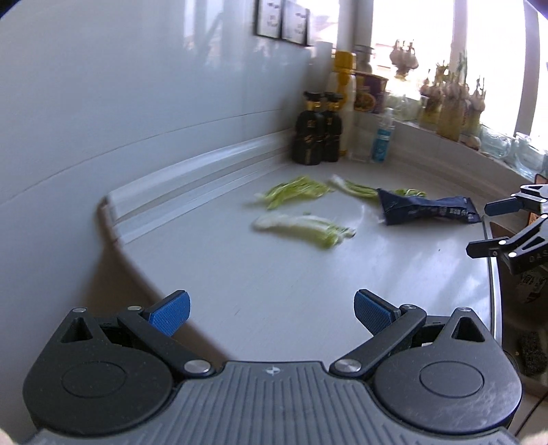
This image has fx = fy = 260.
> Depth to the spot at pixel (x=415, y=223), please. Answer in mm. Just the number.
349
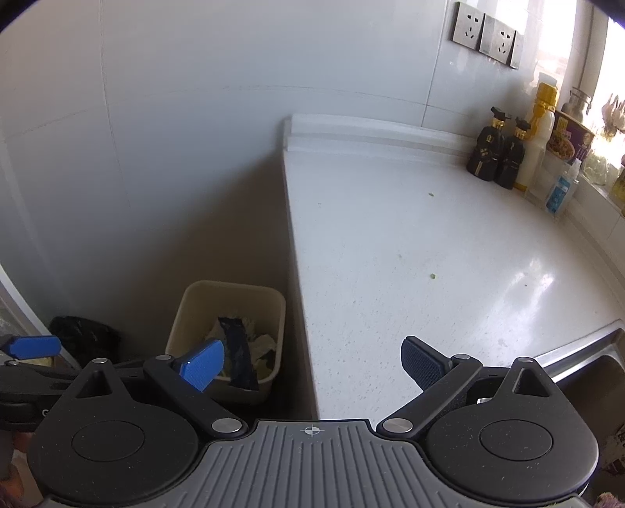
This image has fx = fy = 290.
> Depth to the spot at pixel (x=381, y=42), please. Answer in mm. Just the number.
357
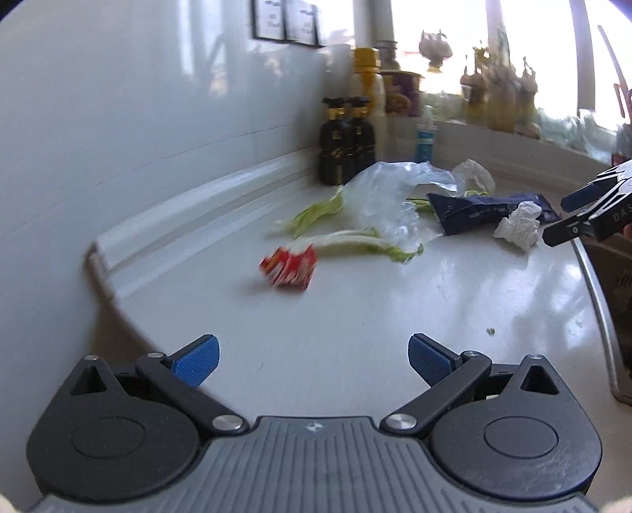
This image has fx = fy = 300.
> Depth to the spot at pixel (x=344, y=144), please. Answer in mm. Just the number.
443
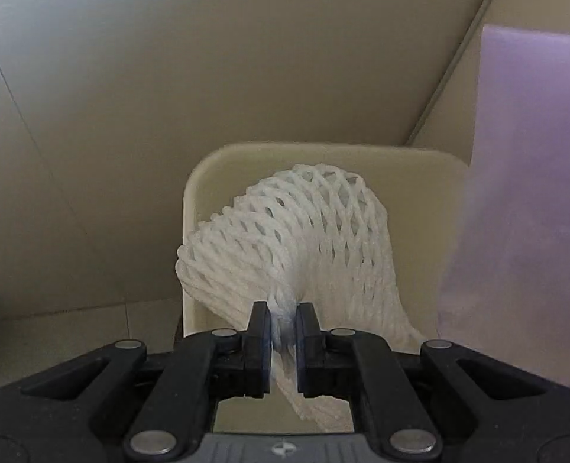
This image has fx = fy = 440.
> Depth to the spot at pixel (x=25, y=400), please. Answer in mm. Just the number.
66
